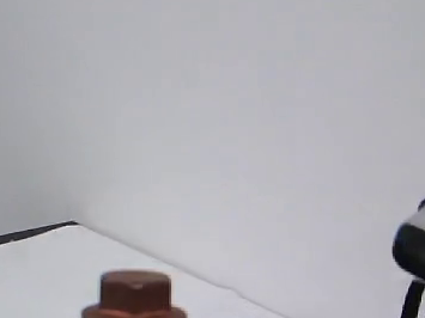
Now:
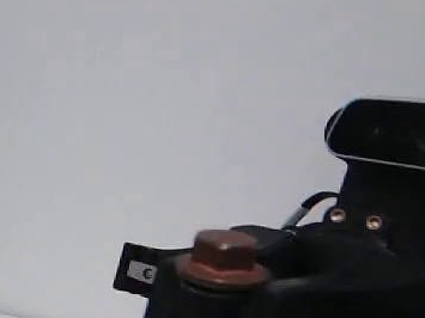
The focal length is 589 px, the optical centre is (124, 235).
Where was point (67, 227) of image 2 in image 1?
[245, 193]
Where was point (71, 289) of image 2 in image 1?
[235, 254]
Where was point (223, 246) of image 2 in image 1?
moved
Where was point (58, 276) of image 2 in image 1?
[224, 238]
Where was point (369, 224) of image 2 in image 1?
moved
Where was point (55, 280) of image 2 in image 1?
[221, 241]
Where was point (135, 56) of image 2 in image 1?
[359, 28]
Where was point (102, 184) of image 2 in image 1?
[290, 156]
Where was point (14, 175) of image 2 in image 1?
[204, 132]
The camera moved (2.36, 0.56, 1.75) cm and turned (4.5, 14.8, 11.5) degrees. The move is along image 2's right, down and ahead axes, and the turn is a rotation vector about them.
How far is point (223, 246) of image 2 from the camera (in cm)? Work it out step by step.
Match in image 1: it moved, so can't triangulate
Depth: about 14.7 cm
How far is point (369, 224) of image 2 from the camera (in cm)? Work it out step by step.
Match in image 1: it moved, so can't triangulate
Depth: about 21.2 cm
